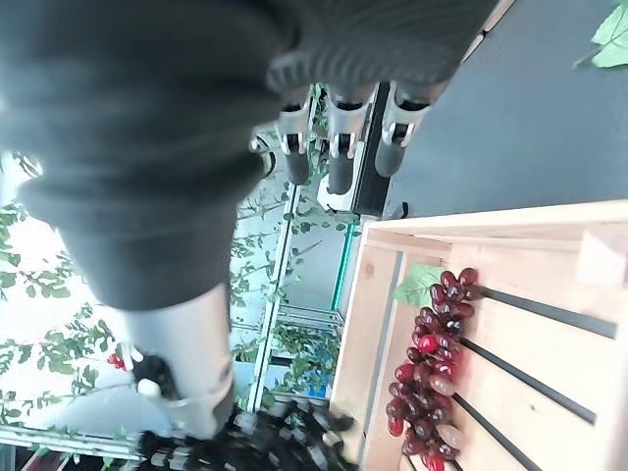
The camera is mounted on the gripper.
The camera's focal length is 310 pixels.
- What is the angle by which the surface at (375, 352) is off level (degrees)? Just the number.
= 87
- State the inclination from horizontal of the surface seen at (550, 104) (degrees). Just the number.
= 0
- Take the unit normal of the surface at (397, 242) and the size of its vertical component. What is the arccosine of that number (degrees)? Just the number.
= 84
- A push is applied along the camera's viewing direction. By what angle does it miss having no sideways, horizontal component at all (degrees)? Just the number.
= 84
